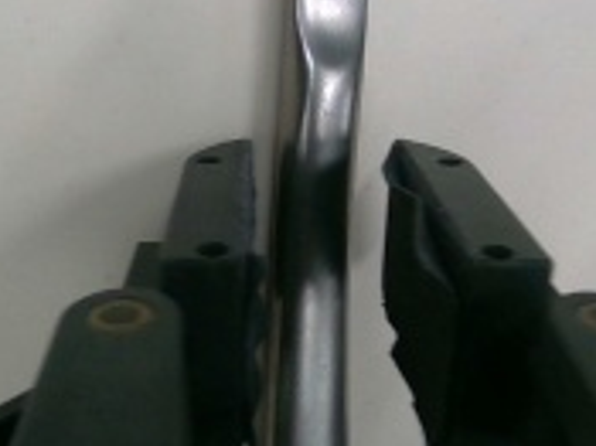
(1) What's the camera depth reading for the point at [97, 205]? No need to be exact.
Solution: I'd estimate 0.10 metres.
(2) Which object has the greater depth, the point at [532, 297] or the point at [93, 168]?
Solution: The point at [93, 168] is more distant.
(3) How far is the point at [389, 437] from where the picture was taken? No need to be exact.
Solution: The point at [389, 437] sits about 0.13 metres away.
